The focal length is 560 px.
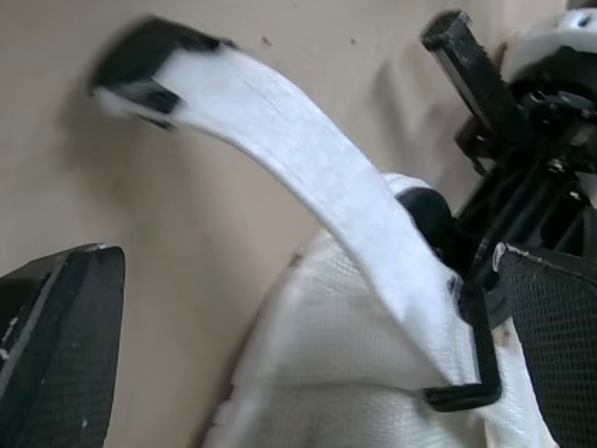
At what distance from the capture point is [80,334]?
7.3 cm

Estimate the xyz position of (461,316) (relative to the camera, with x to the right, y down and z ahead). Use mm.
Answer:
(41, 24, 147)

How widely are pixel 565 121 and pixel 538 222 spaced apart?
0.034 m

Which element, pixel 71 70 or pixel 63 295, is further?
pixel 71 70

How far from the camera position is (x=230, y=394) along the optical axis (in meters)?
0.149

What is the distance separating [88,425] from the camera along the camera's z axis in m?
0.075

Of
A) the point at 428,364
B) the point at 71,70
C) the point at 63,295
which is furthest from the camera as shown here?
the point at 428,364

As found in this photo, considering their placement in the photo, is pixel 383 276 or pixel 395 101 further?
pixel 395 101

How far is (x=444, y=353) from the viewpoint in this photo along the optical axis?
13.9cm

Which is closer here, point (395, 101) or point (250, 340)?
point (250, 340)

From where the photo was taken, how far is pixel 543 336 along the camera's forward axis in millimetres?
92

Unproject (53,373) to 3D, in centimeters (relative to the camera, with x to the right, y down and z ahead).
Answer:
(-2.9, 1.8, 6.4)

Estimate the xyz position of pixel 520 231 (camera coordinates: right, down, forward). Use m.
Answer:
(0.065, 0.002, 0.170)

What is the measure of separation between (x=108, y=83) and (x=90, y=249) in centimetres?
3.5

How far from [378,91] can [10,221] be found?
0.133 m

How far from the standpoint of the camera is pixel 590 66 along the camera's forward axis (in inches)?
6.93

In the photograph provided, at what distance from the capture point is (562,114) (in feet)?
0.591

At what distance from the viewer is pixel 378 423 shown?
0.134 meters

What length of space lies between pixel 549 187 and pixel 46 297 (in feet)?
0.501

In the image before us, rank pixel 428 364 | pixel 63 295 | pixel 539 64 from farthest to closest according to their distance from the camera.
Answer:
1. pixel 539 64
2. pixel 428 364
3. pixel 63 295

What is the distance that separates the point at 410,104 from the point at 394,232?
97 millimetres

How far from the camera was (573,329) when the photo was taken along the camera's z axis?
0.084 meters
